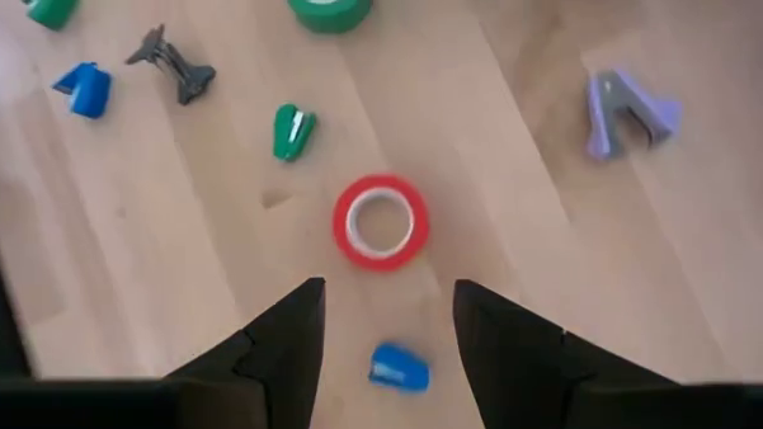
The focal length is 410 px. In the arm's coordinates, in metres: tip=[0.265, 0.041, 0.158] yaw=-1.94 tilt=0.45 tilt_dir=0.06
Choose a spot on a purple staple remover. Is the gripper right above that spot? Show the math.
Purple staple remover: pixel (617, 95)
Going straight down, the gripper lands at: (422, 264)
Offset right in the image ≈ 0.119 m
Offset up in the image ≈ 0.104 m
Image right, in the arm's axes = (cos(yaw), sin(yaw)) = (cos(-1.94), sin(-1.94)) = (-0.361, -0.933)
Image up, in the arm's axes = (-sin(yaw), cos(yaw)) = (0.933, -0.361)
Move = offset right * image right + offset up * image up = 0.119 * (-0.361, -0.933) + 0.104 * (0.933, -0.361) = (0.054, -0.149) m
Target = tip + move = (0.265, 0.041) + (0.054, -0.149) = (0.319, -0.108) m
Distance to move = sqrt(0.054^2 + (-0.149)^2) = 0.158 m
Lined up (within 0.02 m)? 0.158 >= 0.02, so no
